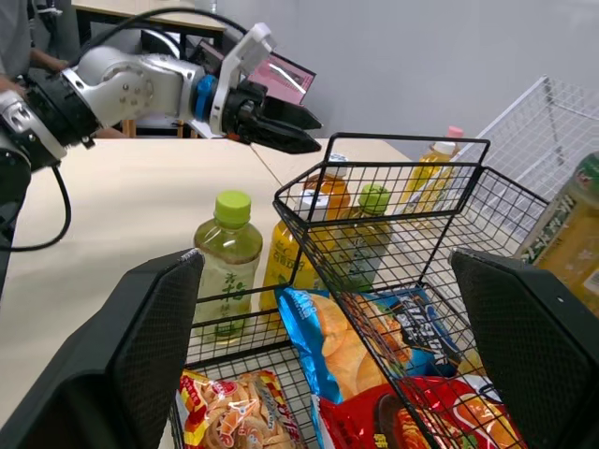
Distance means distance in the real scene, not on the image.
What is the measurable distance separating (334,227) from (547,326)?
29.0 centimetres

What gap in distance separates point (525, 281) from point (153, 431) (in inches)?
3.07

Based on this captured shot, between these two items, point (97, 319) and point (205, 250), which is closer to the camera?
point (97, 319)

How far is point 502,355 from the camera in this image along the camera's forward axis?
7.9cm

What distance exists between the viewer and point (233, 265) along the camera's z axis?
32.7cm

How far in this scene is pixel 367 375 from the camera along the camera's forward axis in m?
0.279

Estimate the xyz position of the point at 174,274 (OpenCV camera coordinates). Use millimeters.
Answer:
(-27, 10, 79)

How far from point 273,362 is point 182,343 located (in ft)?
1.060

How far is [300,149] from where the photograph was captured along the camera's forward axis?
379 millimetres

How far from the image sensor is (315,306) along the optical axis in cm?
31.7

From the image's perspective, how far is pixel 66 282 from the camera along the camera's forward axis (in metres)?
0.414

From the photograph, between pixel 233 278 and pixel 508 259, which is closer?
pixel 508 259

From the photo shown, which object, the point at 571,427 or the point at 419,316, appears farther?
the point at 419,316

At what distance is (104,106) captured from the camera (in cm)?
32.6

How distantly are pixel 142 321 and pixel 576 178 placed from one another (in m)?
0.245

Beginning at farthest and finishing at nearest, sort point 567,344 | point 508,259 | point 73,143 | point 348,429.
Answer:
1. point 73,143
2. point 348,429
3. point 508,259
4. point 567,344

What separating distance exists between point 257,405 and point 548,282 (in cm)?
23.9

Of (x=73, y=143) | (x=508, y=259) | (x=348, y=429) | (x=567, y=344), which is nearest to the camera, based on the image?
(x=567, y=344)

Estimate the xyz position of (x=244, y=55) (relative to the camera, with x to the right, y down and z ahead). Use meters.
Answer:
(-0.054, -0.165, 0.351)

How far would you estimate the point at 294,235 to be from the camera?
265 millimetres

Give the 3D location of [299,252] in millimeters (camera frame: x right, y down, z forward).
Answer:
(-1, 23, 337)

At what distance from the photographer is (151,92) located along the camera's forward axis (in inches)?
13.82

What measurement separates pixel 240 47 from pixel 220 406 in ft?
1.027
